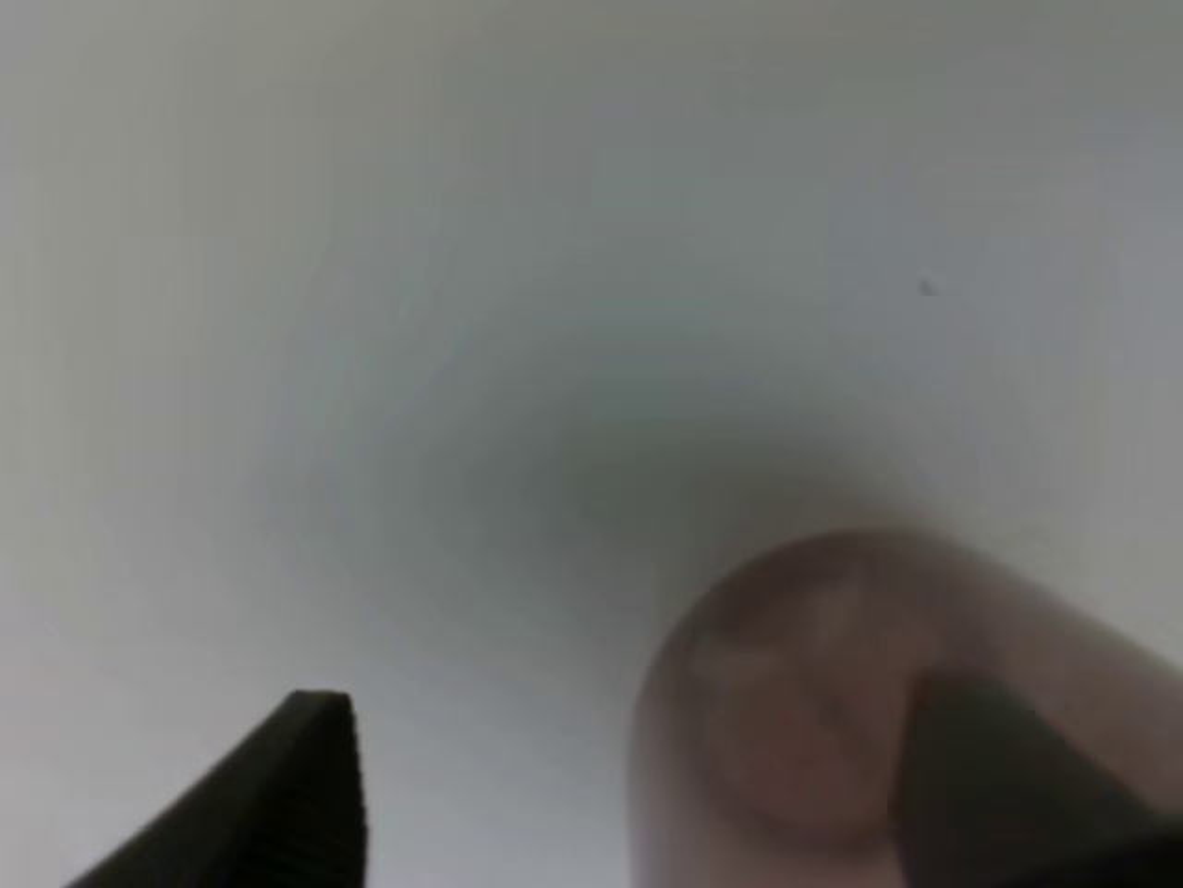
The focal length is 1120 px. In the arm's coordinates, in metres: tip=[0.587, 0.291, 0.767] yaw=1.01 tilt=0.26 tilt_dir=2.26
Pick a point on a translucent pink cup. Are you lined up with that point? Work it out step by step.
Translucent pink cup: at (814, 703)
Where the gripper would land: (602, 622)
Gap right in the image ≈ 0.030 m
Gap up in the image ≈ -0.013 m
Image right, in the arm's axes = (cos(yaw), sin(yaw)) = (cos(1.01), sin(1.01)) = (0.532, 0.847)
Image up, in the arm's axes = (-sin(yaw), cos(yaw)) = (-0.847, 0.532)
Move = gap right * image right + gap up * image up = 0.030 * (0.532, 0.847) + (-0.013) * (-0.847, 0.532) = (0.027, 0.018) m
New position = tip + move = (0.587, 0.291) + (0.027, 0.018) = (0.614, 0.309) m
Length of the move = sqrt(0.027^2 + 0.018^2) = 0.032 m
Lined up (within 0.02 m)? 0.032 >= 0.02, so no
